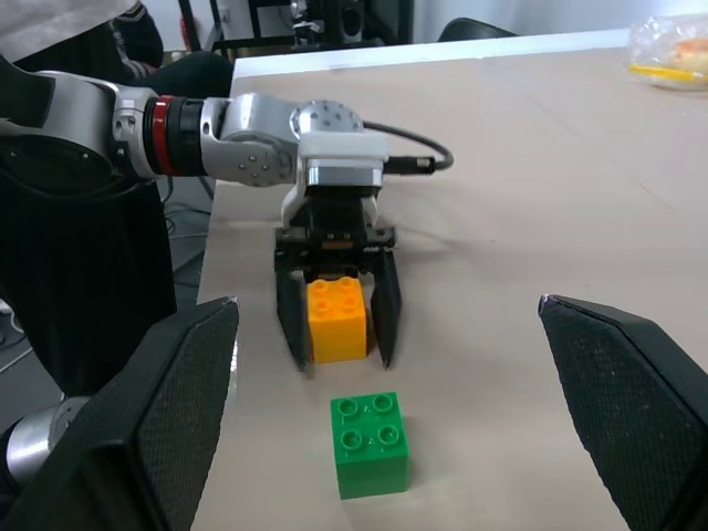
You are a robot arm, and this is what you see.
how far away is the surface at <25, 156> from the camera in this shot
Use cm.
28.6
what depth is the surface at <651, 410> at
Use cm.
6.6
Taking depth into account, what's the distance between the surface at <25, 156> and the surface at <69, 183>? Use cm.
3.0
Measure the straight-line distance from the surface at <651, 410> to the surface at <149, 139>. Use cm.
32.1
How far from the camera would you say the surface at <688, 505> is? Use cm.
6.1
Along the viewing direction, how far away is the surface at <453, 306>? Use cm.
28.3
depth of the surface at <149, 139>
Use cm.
30.4
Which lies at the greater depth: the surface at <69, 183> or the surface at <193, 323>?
surface at <69, 183>
